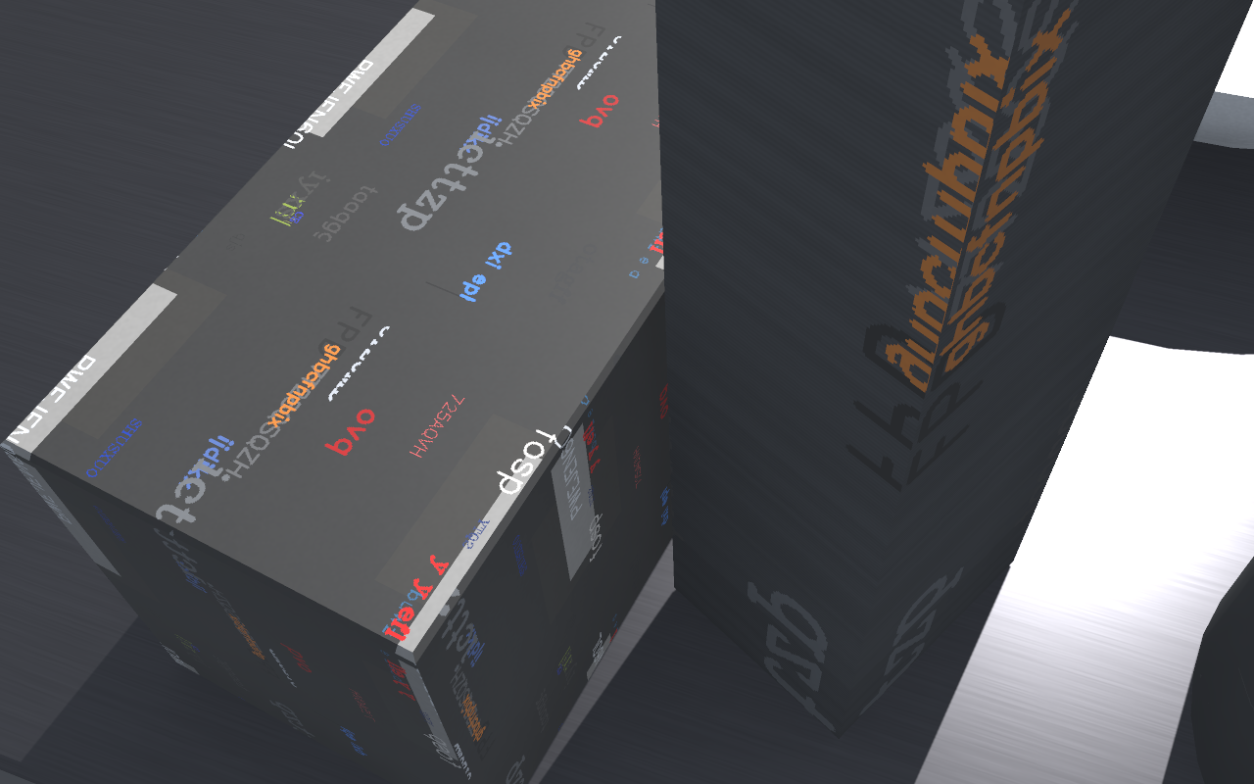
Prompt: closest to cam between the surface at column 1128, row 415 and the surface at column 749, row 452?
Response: surface at column 749, row 452

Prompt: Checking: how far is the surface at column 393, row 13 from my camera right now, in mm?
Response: 323

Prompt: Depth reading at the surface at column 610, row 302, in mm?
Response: 177

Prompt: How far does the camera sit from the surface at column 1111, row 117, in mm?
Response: 121

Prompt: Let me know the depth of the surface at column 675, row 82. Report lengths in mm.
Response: 132

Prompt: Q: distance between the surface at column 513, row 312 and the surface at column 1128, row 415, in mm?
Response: 132

